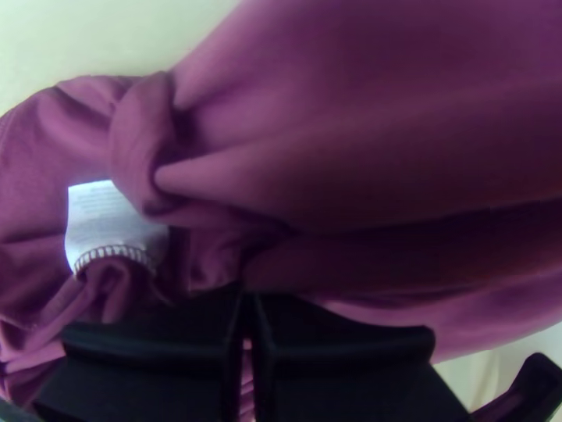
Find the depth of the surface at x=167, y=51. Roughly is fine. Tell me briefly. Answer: Estimated at 149 millimeters.
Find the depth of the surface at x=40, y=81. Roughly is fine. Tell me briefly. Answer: Estimated at 95 millimeters.
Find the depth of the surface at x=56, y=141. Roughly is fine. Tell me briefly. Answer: Estimated at 101 millimeters.
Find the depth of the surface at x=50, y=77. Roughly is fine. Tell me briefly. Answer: Estimated at 100 millimeters.
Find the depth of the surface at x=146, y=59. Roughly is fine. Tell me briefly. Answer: Estimated at 138 millimeters.
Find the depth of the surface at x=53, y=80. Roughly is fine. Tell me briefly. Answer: Estimated at 101 millimeters.
